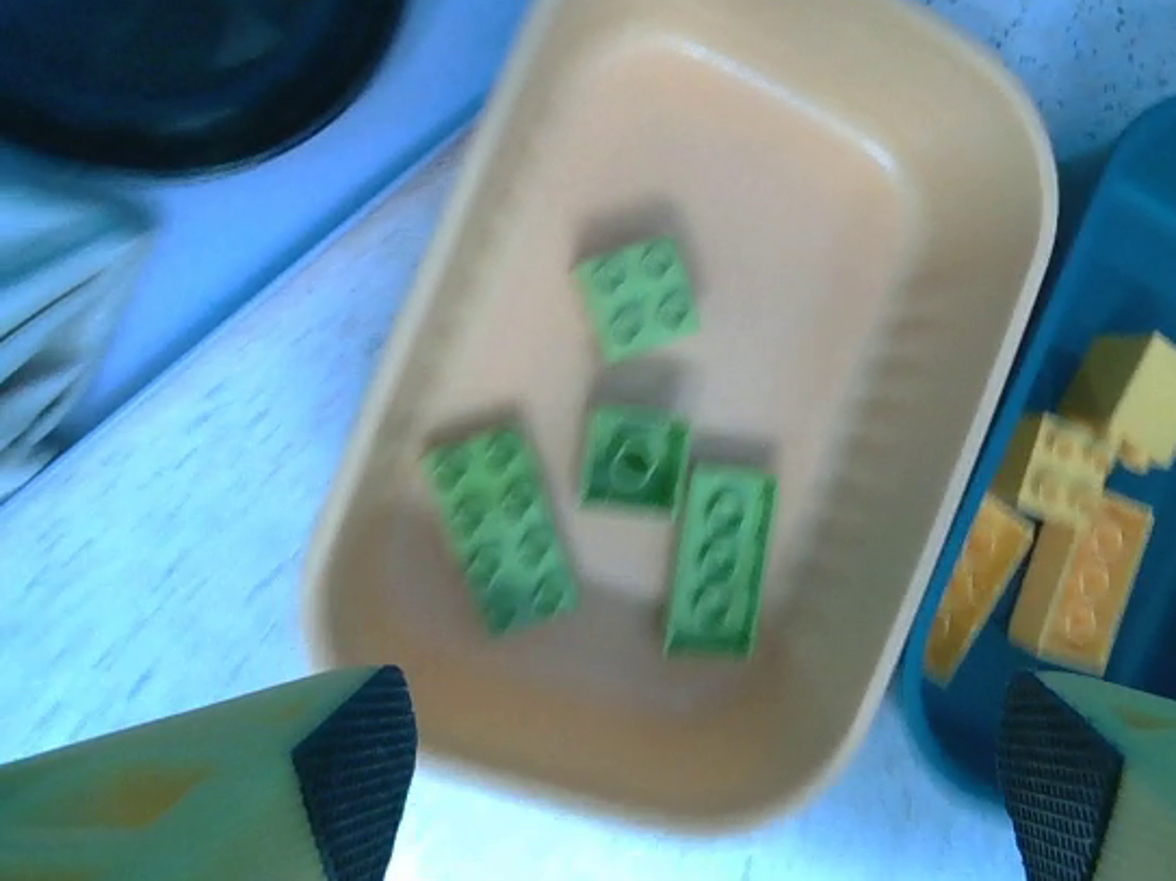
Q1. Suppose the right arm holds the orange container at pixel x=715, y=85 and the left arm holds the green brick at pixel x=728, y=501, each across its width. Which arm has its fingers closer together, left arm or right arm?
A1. left arm

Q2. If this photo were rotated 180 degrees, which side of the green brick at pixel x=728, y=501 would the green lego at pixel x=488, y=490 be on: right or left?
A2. right

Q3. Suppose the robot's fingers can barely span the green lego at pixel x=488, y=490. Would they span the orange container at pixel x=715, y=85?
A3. no

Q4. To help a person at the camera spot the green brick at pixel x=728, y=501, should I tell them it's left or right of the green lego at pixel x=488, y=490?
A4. right

